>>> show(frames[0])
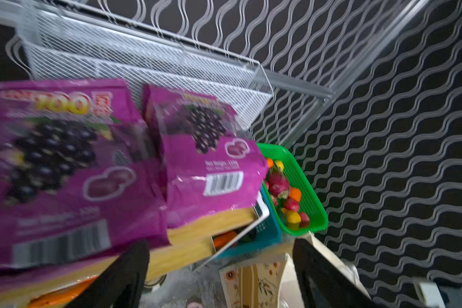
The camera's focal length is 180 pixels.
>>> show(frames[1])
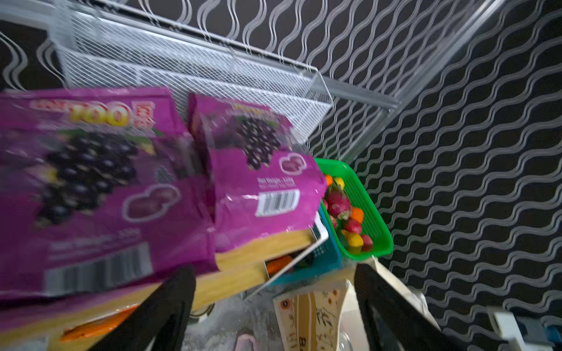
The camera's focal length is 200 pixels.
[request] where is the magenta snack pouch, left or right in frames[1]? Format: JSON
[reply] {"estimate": "left"}
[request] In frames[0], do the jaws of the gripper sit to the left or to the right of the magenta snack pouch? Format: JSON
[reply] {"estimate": "right"}
